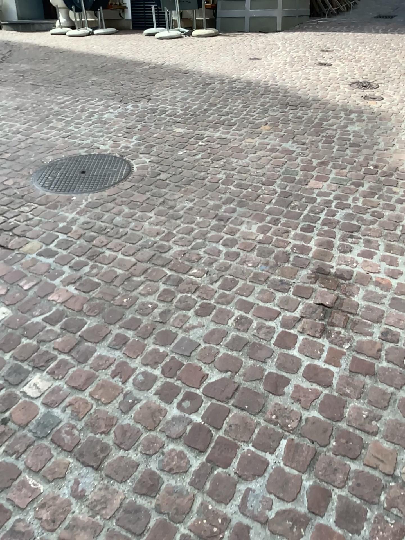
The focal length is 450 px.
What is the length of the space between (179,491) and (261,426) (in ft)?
1.14

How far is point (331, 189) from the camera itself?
2.93m

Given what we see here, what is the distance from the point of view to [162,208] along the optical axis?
2793 mm

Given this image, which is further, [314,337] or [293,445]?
[314,337]

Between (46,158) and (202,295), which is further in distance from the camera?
(46,158)

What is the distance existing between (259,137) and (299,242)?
1.58 m

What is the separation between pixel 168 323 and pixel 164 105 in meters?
3.20

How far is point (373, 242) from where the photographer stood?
2402mm

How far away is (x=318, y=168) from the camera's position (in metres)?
3.19

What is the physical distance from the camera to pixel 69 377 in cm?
173

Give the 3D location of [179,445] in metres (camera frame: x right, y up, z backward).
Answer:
(-0.07, -0.59, -1.49)

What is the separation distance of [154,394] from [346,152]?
2550 millimetres

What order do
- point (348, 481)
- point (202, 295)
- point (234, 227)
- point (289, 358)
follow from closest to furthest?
point (348, 481) → point (289, 358) → point (202, 295) → point (234, 227)

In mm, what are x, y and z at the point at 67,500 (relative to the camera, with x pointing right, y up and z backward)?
(-403, -709, -1361)

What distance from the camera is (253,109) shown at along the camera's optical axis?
4.33 metres

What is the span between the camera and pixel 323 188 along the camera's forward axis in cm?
296

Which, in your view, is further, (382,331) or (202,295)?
(202,295)

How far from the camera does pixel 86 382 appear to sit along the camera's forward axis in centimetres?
171

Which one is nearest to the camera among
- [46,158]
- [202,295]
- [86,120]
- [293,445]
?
[293,445]

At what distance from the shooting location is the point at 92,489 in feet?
4.53

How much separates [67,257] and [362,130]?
2.70 metres

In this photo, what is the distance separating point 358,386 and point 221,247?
1.05m

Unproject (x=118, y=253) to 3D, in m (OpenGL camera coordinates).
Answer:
(-0.44, 0.06, -2.41)
